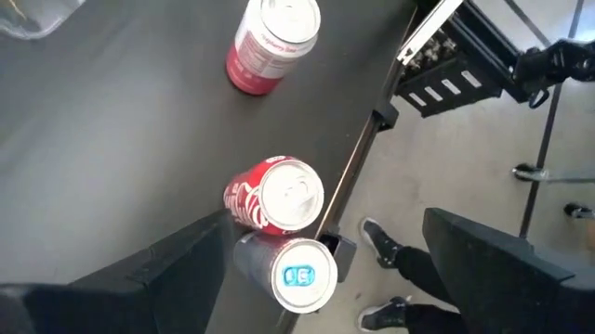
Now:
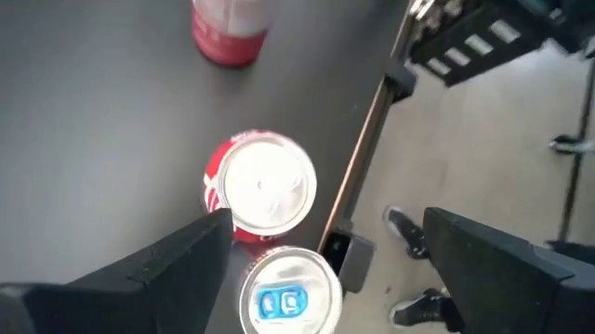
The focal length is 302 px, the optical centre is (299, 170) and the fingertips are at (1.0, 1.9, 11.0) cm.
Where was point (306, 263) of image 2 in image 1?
[315, 251]
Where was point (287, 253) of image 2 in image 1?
[304, 243]
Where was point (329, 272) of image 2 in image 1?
[329, 258]
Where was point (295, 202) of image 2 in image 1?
[307, 209]
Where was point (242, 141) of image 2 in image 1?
[277, 163]
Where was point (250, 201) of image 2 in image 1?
[279, 205]
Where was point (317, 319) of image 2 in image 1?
[320, 289]
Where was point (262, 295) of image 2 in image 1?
[286, 270]
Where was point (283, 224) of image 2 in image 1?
[298, 224]
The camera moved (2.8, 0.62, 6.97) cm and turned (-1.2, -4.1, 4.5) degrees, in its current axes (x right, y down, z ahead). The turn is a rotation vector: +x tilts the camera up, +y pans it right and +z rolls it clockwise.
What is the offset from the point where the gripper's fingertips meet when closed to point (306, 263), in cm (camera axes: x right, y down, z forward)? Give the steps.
Match in image 1: (315, 251)
Lens distortion: small
Corrected for the turn = (315, 251) rotated by (1.2, 4.1, -4.5) degrees = (343, 242)
Parallax in x = 343 − 306 = 37 px
Pixels from centre = 343 − 299 = 44 px
Depth = (focal length × move right − pixels from centre × move ahead) ÷ parallax = (302 × 2.8 − 44 × 6.97) ÷ 37 = (845.6 − 306.68) ÷ 37 = 538.92 ÷ 37 = 14.6 cm
Right of the camera = (x − centre x) × depth ÷ focal length = (306 − 299) × 14.6 ÷ 302 = 0.3 cm
Down from the camera = (y − centre y) × depth ÷ focal length = (263 − 170) × 14.6 ÷ 302 = 4.5 cm
Offset = (right, down, depth) − fingertips = (0.3, 4.5, 14.6) − (1.0, 1.9, 11.0) = (-0.7, 2.6, 3.6) cm
If I closed now, would that point be between the fingertips? no
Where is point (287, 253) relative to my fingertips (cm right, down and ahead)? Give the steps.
Match in image 1: (304, 243)
Lens distortion: small
Corrected for the turn = (304, 243) rotated by (1.2, 4.1, -4.5) degrees = (331, 235)
Parallax in x = 331 − 287 = 44 px
Pixels from centre = 331 − 299 = 32 px
Depth = (focal length × move right − pixels from centre × move ahead) ÷ parallax = (302 × 2.8 − 32 × 6.97) ÷ 44 = (845.6 − 223.04) ÷ 44 = 622.56 ÷ 44 = 14.1 cm
Right of the camera = (x − centre x) × depth ÷ focal length = (287 − 299) × 14.1 ÷ 302 = -0.6 cm
Down from the camera = (y − centre y) × depth ÷ focal length = (253 − 170) × 14.1 ÷ 302 = 3.9 cm
Offset = (right, down, depth) − fingertips = (-0.6, 3.9, 14.1) − (1.0, 1.9, 11.0) = (-1.6, 2.0, 3.1) cm
If I closed now, would that point be between the fingertips? no
